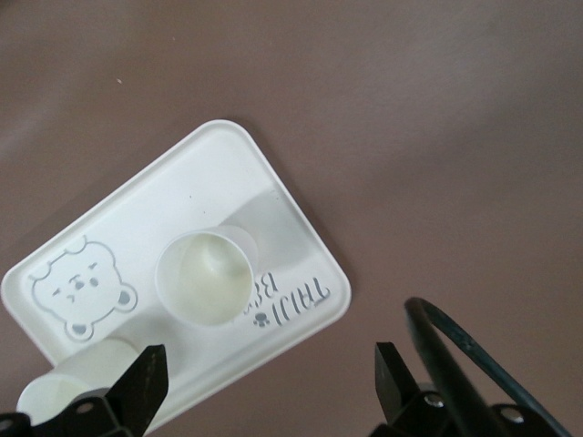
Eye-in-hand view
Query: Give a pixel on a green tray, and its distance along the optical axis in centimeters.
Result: No green tray in this image
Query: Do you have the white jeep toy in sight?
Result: No
Query: For this image, determine the depth of the tray at pixel (228, 167). In centimeters, please. Digits only.
Result: 33.0
